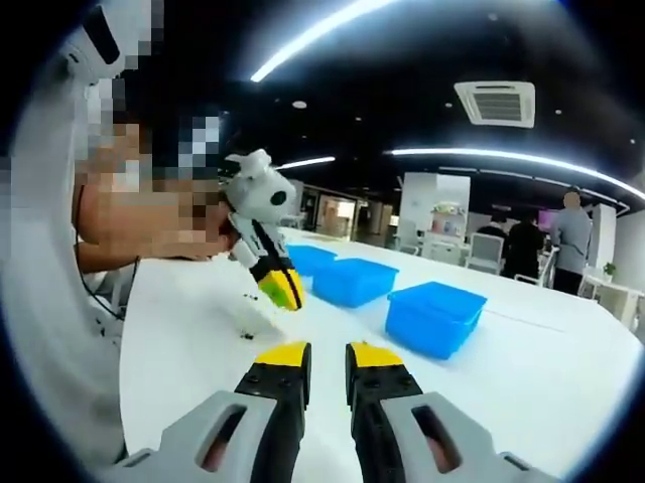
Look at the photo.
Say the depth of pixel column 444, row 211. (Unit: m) 3.56
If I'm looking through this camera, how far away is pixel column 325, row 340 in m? 0.24
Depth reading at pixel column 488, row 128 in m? 2.03
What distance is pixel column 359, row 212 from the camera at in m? 4.72
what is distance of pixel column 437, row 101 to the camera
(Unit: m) 1.96
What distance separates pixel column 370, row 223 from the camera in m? 4.71
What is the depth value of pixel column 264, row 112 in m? 3.04
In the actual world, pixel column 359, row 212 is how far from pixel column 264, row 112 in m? 2.92
